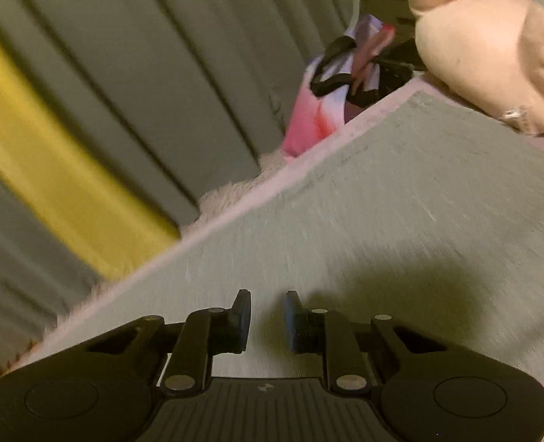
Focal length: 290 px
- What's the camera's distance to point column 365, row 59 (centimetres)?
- Estimated at 56.7cm.
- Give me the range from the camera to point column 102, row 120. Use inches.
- Point column 102, row 120 sits about 24.5in away.
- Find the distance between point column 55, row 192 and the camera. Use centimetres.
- Around 61.1cm.
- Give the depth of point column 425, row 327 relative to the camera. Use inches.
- Depth: 5.1in.
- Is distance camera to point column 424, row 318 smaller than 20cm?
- Yes.
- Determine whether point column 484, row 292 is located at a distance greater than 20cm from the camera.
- No.
